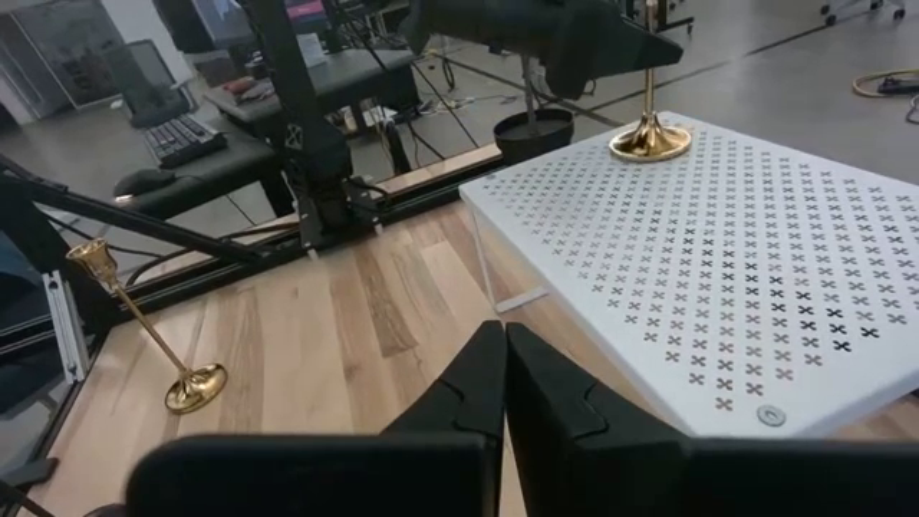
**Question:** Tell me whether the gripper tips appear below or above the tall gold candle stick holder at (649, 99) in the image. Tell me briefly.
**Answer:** In the image, the gripper tips are below the tall gold candle stick holder at (649, 99).

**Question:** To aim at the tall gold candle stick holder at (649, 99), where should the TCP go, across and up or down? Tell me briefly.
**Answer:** Approximately 15.1 centimeters right and 4.5 centimeters up.

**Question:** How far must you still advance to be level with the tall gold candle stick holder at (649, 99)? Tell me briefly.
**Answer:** About 32.7 centimeters along the axis.

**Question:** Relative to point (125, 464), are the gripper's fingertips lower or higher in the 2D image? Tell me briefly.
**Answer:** The gripper's fingertips are higher in the 2D image.

